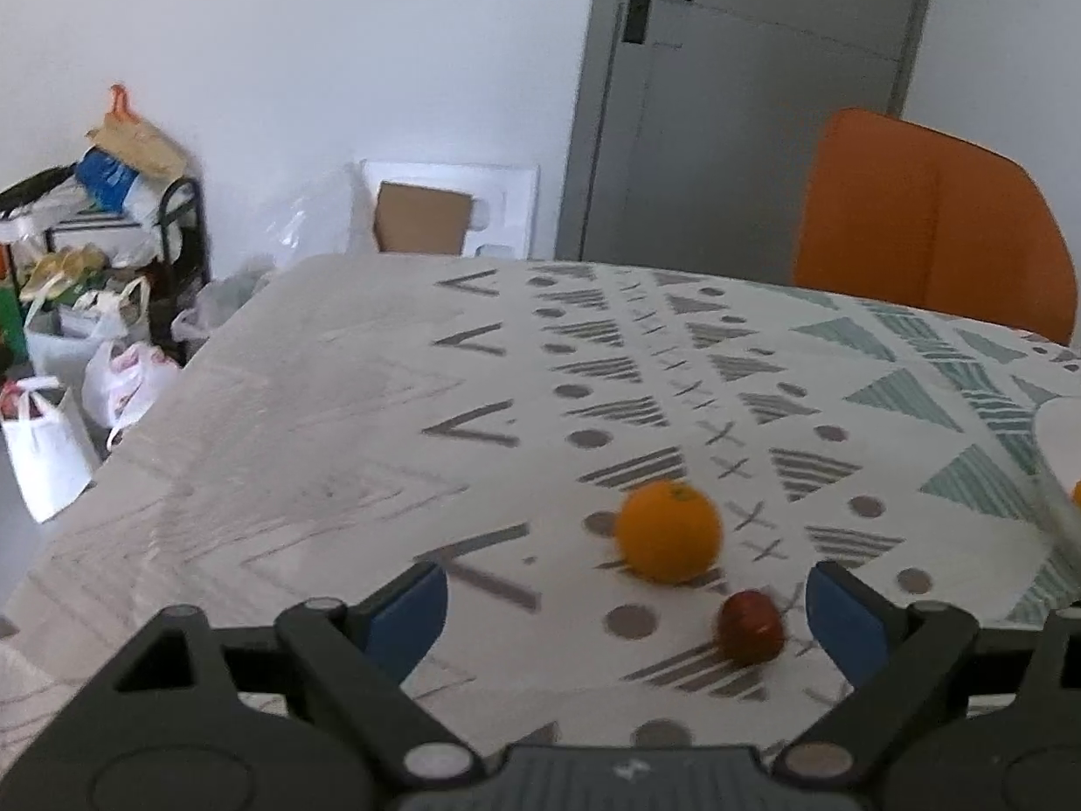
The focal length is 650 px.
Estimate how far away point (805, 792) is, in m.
0.054
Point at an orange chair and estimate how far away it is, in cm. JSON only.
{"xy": [934, 236], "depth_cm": 78.8}
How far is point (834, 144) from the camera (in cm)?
69.3
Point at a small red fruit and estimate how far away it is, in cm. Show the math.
Location: (749, 624)
Edges: (715, 634), (783, 621)
Span in pixels = sqrt((783 - 715)^2 + (634 - 621)^2) = 69 px
True span ≈ 2.3 cm
Depth = focal length * true span / span in pixels = 650 * 2.3 / 69 = 21.7 cm
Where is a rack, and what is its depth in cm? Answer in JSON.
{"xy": [166, 239], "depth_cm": 126.9}
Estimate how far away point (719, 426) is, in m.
0.314
